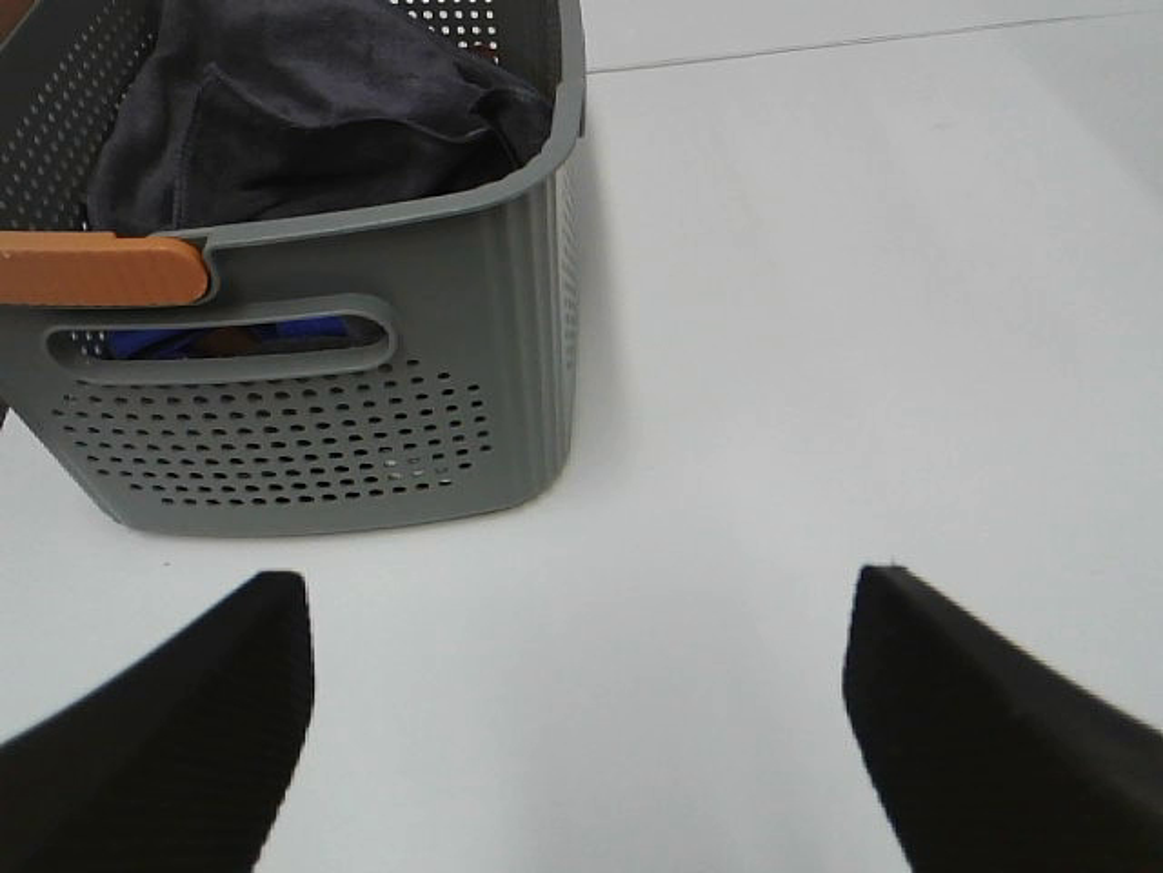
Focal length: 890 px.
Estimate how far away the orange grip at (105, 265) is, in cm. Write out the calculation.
True size ≈ 2.5 cm
Edges: (105, 233), (105, 308)
Apparent size = 308 − 233 = 75 px
Depth = focal length × true size / apparent size = 890 × 2.5 / 75 = 29.7 cm
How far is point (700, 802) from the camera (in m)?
0.340
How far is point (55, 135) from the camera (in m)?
0.447
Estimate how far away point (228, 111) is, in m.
0.421
